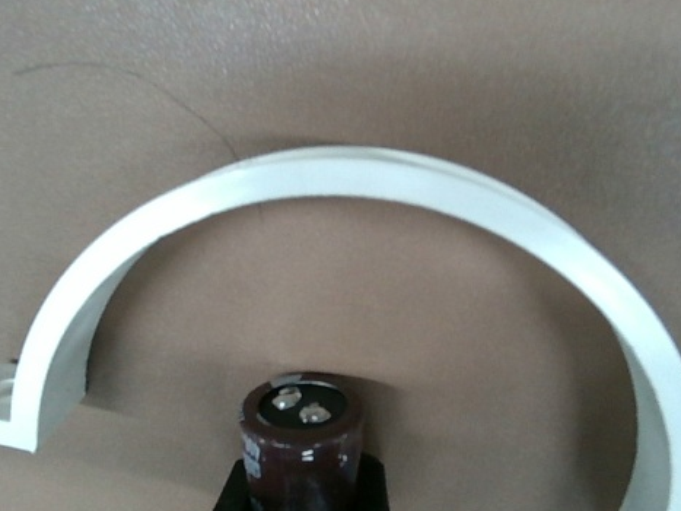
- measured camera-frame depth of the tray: Not visible.
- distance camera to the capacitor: 121 millimeters.
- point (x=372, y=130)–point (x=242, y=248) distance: 42 millimeters.
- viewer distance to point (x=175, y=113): 130 millimeters.
